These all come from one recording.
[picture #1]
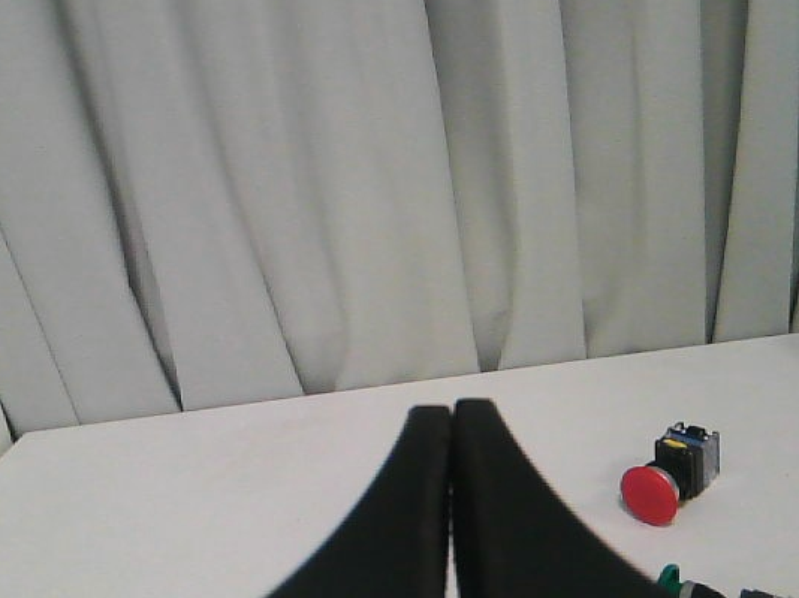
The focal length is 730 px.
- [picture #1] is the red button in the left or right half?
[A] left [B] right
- B
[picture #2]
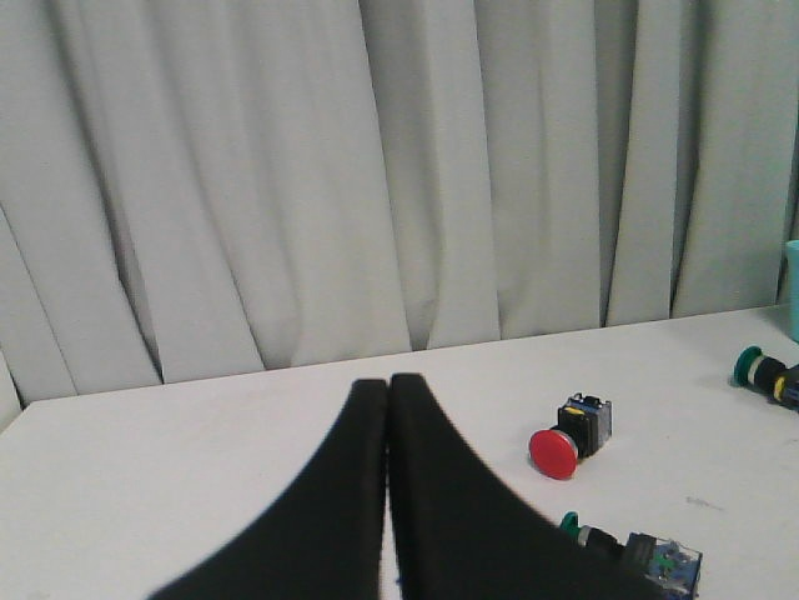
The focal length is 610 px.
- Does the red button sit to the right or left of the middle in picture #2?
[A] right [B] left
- A
